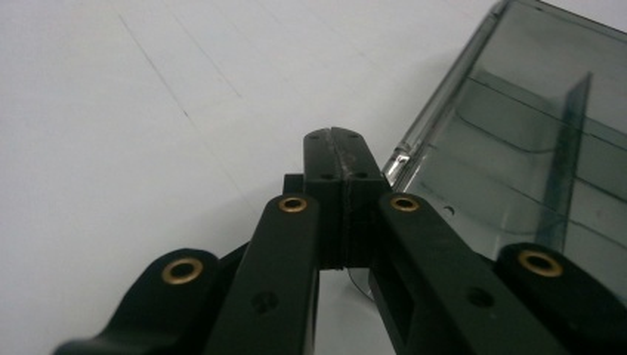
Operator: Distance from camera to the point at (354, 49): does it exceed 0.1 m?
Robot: Yes
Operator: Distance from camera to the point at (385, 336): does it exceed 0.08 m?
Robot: Yes
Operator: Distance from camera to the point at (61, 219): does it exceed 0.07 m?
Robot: Yes
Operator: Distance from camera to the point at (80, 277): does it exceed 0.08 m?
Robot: Yes
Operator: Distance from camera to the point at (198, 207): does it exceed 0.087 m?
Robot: Yes
